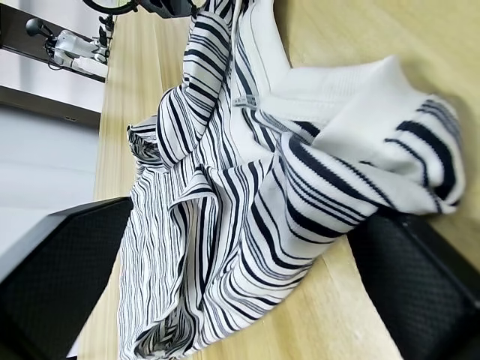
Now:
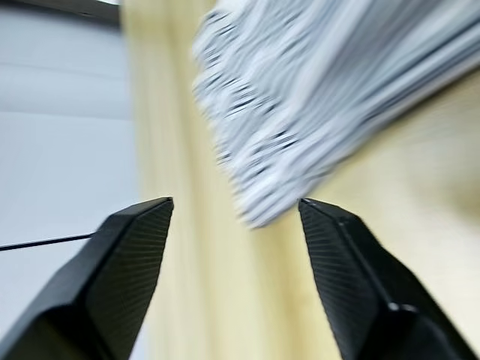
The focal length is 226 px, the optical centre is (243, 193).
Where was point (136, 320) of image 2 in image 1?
on the gripper
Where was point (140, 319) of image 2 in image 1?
on the gripper
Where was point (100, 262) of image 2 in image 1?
on the gripper
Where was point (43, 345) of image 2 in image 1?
on the gripper
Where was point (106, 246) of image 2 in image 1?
on the gripper
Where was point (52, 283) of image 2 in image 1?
on the gripper
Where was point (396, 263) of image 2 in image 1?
on the gripper
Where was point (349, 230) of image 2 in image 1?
on the gripper
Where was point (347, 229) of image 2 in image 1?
on the gripper
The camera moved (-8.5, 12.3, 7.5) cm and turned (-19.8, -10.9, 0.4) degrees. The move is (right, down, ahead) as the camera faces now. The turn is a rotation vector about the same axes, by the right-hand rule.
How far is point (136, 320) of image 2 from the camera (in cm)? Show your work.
Same point in image 1: it moves with the camera, so can't triangulate
Estimated depth ≈ 6.9 cm
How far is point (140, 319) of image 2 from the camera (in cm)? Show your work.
Same point in image 1: it moves with the camera, so can't triangulate
Estimated depth ≈ 7.2 cm
